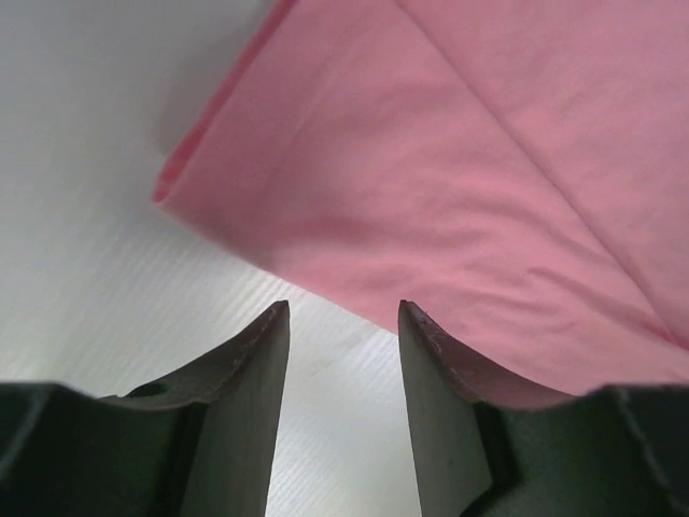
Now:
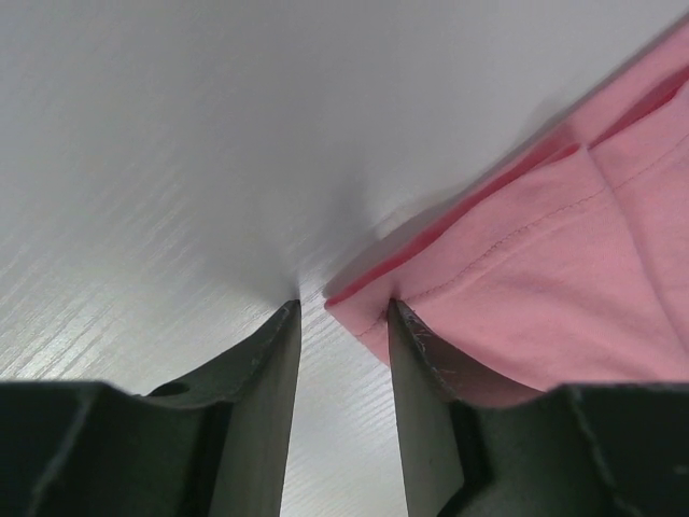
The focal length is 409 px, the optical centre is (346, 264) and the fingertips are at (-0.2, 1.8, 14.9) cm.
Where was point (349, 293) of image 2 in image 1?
[169, 183]
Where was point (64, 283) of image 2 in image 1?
out of view
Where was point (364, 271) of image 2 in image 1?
[169, 153]
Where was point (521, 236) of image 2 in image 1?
[322, 75]
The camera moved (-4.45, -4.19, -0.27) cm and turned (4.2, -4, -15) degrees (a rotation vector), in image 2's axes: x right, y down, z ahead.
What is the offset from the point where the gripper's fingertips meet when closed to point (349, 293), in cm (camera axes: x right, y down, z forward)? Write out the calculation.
Match in image 1: (169, 183)
Lens distortion: small
With the camera's turn undone = (169, 183) rotated by (-4.2, 4, 15) degrees = (226, 178)
Disparity in x = 226 - 349 = -123 px
Pixels from centre = 226 - 346 = -120 px
Depth = (focal length * move right - pixels from centre * move ahead) / disparity = (409 * (-4.45) - (-120) * (-0.27)) / (-123) = (-1820.05 - 32.4) / (-123) = -1852.45 / (-123) = 15.1 cm
Right of the camera = (x - centre x) * depth / focal length = (349 - 346) * 15.1 / 409 = 0.1 cm
Down from the camera = (y - centre y) * depth / focal length = (293 - 264) * 15.1 / 409 = 1.1 cm
From the fingertips = (right, down, depth) - fingertips = (0.1, 1.1, 15.1) - (-0.2, 1.8, 14.9) = (0.3, -0.7, 0.2) cm
Would closing now pinch that exact spot? maybe
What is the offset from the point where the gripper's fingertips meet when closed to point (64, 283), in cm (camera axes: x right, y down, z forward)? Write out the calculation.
Match in image 1: out of view, so can't triangulate
Estimated depth: about 13.3 cm
Right of the camera = (x - centre x) * depth / focal length = (64 - 346) * 13.3 / 409 = -9.2 cm
Down from the camera = (y - centre y) * depth / focal length = (283 - 264) * 13.3 / 409 = 0.6 cm
From the fingertips = (right, down, depth) - fingertips = (-9.2, 0.6, 13.3) - (-0.2, 1.8, 14.9) = (-9.0, -1.2, -1.6) cm
Would closing now pinch that exact spot? no
